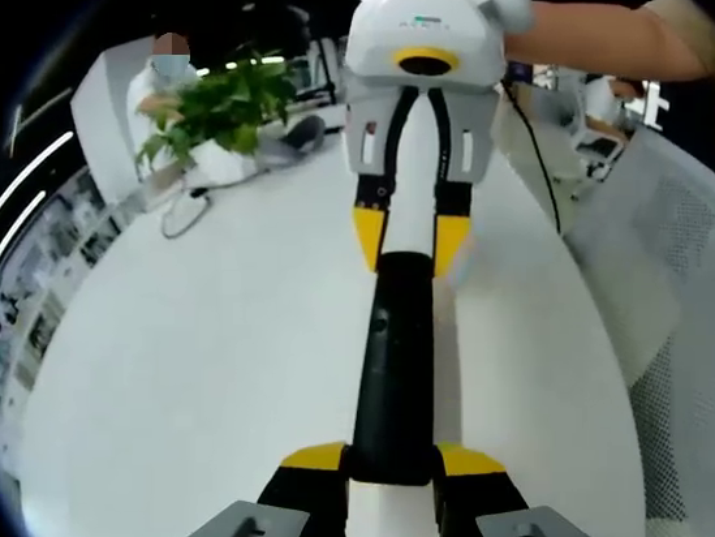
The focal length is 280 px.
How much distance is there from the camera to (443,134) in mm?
157

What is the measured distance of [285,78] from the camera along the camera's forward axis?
486 mm

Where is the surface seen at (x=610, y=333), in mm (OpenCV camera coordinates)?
(190, 43, 140)

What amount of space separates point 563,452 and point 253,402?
21.3cm

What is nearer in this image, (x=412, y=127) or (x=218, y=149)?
(x=218, y=149)

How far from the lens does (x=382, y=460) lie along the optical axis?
89 mm

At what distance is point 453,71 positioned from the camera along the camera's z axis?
4.49 inches

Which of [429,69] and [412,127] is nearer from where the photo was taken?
[429,69]

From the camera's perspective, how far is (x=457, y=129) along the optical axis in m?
0.148

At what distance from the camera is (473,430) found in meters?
0.131

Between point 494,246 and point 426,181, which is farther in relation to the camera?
point 426,181

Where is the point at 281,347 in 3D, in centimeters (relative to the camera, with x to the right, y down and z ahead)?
(-6.2, 6.1, 20.9)

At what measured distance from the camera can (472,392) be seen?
0.486 ft

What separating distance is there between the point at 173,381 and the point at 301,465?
0.210 m

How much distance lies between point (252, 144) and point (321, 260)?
0.393 metres

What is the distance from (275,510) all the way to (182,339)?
0.253 meters

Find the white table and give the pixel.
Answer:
(198, 386)

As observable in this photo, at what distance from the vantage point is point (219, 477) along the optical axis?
136 millimetres

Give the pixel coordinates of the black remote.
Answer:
(392, 368)
